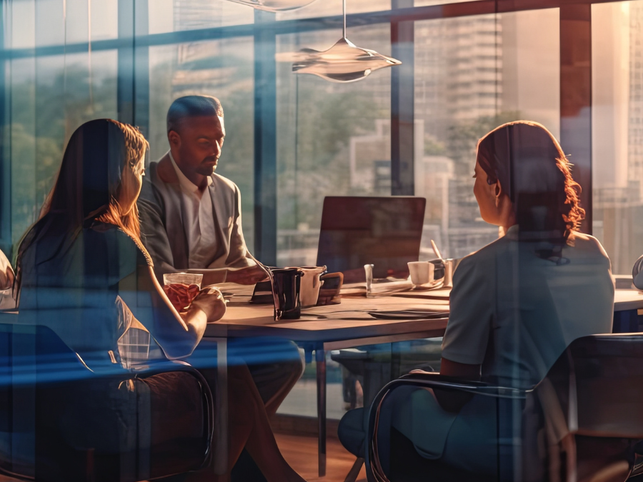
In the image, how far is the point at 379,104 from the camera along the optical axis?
242 cm

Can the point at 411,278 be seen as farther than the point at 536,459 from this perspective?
Yes

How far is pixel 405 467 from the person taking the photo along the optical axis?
201 centimetres

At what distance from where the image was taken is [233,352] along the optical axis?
2.61 metres

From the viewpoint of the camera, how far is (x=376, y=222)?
244 cm

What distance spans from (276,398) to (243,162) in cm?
63

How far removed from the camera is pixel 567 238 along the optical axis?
7.14 ft

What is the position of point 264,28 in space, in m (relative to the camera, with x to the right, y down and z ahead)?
(-0.15, -0.54, 2.55)

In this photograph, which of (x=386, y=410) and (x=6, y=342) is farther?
(x=6, y=342)

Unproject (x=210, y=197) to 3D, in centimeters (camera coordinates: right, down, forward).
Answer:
(-30, -12, 268)

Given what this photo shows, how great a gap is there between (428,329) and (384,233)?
28 cm

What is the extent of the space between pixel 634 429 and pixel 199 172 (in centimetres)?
127

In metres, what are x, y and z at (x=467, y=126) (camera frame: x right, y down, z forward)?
(0.34, -0.27, 2.30)

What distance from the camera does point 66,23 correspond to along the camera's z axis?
2.77 metres

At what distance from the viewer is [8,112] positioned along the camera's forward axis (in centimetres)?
291

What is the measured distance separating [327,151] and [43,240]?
73 centimetres

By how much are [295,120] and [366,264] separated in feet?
1.48

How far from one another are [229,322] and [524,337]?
2.57 ft

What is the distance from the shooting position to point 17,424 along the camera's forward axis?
2.28 m

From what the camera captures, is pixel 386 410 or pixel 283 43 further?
pixel 283 43

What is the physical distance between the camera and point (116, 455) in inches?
84.4
